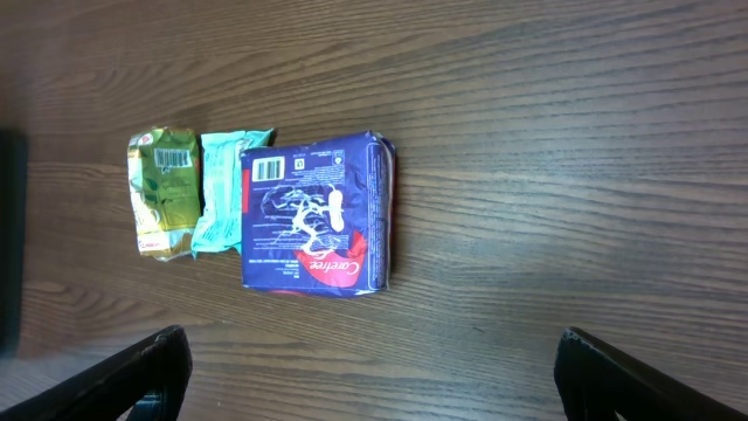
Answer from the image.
Find: distance between gripper tips and the barcode near (172, 158).
A) 0.69m B) 0.32m
B
Which way, and how far, should the hand shift sideways to be centered on the teal packet near (216, 235)?
A) 0.15m to the right B) 0.15m to the left
B
how far ahead along the gripper direction is the teal packet near (216, 235)
A) 0.43m B) 0.25m
B
